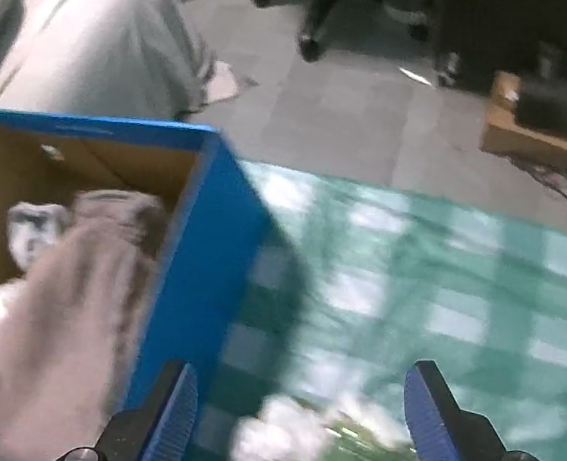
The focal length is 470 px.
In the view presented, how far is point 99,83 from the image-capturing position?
97.7cm

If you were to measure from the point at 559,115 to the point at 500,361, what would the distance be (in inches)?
33.65

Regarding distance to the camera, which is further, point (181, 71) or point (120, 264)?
point (181, 71)

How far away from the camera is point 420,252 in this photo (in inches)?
11.79

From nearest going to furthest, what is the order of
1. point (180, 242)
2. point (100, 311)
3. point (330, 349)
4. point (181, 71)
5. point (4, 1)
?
point (180, 242) → point (100, 311) → point (330, 349) → point (4, 1) → point (181, 71)

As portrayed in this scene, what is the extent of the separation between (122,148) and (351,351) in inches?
7.82

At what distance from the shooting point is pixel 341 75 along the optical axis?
1.250 meters

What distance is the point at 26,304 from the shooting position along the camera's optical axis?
0.787 feet

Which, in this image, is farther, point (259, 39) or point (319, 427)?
point (259, 39)

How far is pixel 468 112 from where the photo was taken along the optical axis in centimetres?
111.7

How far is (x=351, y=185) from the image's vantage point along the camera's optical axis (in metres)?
0.329

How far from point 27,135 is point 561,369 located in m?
0.424

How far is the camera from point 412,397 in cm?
10.8

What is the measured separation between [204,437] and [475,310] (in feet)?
0.640

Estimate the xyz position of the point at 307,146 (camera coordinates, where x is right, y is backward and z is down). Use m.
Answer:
(0.059, -1.177, -0.212)

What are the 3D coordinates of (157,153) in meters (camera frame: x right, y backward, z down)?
(-0.078, -0.282, -0.049)

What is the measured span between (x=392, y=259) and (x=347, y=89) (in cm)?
101.2

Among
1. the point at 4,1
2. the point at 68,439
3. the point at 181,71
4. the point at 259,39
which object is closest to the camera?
the point at 68,439

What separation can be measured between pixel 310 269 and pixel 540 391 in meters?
0.173

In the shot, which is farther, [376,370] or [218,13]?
[218,13]

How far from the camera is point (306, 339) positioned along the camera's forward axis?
29.6 cm

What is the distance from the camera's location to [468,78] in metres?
1.127

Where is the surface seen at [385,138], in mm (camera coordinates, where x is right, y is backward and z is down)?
(254, -1137, -231)
